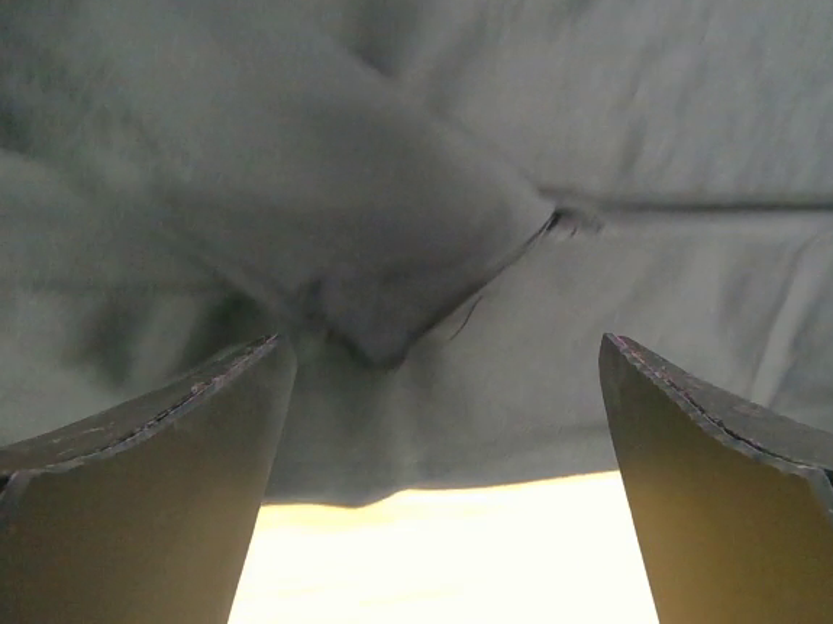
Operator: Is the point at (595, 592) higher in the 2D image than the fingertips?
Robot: No
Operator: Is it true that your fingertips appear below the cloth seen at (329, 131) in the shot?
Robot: Yes
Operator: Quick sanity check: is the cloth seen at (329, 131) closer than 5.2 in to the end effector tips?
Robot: Yes
